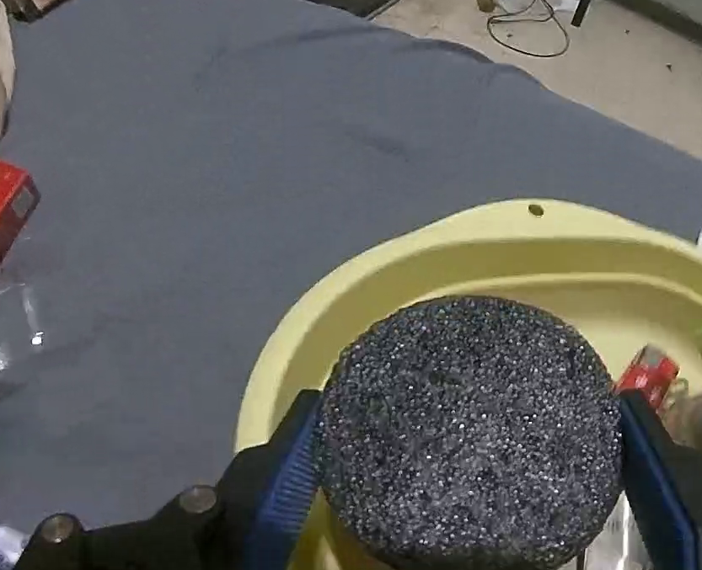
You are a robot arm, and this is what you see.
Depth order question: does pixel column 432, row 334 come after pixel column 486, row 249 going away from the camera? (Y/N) N
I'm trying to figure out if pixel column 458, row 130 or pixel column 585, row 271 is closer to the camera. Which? Pixel column 585, row 271.
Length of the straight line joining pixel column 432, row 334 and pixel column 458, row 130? roughly 19cm
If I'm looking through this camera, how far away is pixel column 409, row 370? About 10cm from the camera.
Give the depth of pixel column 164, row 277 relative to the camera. Estimated at 21cm.
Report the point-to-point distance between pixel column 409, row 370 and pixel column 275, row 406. That's roughly 6cm.
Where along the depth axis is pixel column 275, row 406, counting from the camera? Around 15cm.
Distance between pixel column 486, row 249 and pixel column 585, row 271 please 5cm or so.
